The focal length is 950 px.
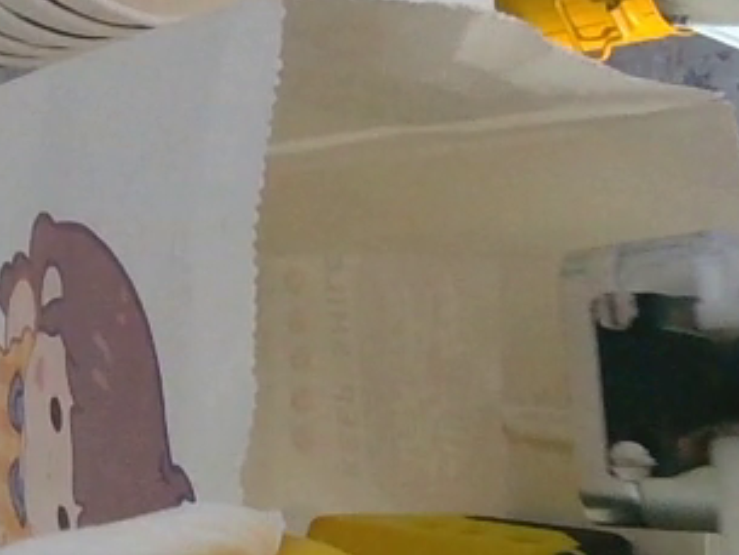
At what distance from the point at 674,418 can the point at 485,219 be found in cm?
8.2

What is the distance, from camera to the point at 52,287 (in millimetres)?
141

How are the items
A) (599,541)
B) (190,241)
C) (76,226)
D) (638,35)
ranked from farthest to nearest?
(638,35), (599,541), (76,226), (190,241)

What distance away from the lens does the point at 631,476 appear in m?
0.133

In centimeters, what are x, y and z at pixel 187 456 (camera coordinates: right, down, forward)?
(-2.2, 2.2, 11.4)

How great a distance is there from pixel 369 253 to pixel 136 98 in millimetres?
98

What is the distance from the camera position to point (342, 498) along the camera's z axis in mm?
230

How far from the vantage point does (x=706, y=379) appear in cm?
12.7

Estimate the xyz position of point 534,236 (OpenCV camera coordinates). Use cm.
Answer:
(3.3, -0.9, 20.4)

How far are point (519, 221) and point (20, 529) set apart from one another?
115mm

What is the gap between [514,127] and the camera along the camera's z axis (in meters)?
0.190

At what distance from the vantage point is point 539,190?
19.8 centimetres

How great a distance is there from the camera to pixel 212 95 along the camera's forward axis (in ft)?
0.376

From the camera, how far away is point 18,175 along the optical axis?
15.1cm

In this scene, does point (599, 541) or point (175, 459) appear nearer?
point (175, 459)

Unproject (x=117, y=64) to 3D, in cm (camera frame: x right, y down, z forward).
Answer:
(-3.6, -3.0, 13.0)

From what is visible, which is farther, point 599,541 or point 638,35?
point 638,35

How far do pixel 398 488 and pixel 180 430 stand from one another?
119mm

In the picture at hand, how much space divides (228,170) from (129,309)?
2.7cm

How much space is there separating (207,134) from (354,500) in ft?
0.445

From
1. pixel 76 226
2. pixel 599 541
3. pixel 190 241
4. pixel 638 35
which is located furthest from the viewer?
pixel 638 35

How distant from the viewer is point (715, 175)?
0.188 metres

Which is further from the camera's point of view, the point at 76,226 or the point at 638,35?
the point at 638,35
